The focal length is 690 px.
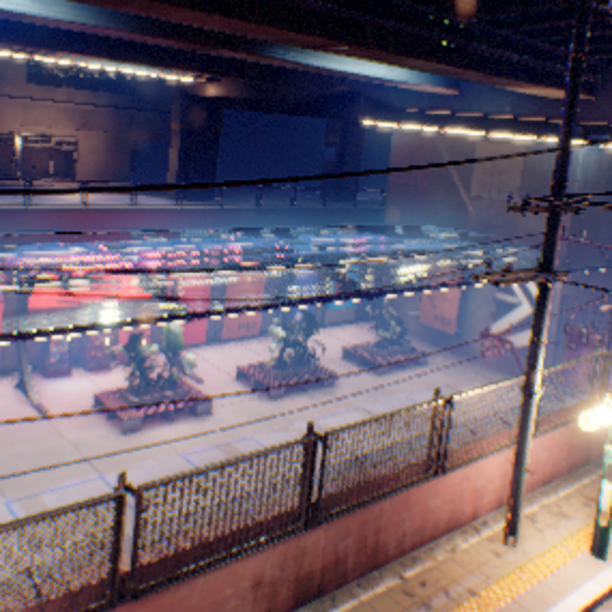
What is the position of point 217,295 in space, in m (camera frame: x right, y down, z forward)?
(-4.67, -0.90, 36.27)

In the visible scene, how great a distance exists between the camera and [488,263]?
938 cm

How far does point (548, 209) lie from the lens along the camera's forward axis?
32.6ft

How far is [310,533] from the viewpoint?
906cm

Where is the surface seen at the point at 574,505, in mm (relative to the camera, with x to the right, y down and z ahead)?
(4505, 3188, 12602)

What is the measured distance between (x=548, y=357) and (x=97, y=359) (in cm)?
2226

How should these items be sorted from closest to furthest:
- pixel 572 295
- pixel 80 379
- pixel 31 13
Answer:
pixel 31 13 < pixel 80 379 < pixel 572 295

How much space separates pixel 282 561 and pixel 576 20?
808cm

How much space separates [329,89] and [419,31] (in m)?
16.4

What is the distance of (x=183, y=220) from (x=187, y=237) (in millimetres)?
4573

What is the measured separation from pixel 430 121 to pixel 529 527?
831 inches

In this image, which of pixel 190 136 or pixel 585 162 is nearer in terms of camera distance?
pixel 585 162

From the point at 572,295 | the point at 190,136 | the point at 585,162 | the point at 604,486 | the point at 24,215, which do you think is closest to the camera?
the point at 604,486

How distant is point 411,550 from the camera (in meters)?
10.7

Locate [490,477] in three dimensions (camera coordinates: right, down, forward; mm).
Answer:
(2916, 2574, 11762)

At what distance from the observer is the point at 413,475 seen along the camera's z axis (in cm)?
1068

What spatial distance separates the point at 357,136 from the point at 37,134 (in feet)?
78.7

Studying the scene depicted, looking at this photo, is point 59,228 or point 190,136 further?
point 190,136

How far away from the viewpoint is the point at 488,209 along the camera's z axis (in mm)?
37850

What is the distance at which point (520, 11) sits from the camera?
1599cm

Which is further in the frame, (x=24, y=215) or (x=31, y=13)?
(x=24, y=215)

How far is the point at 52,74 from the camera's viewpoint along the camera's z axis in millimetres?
47489

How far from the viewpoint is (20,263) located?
28125mm
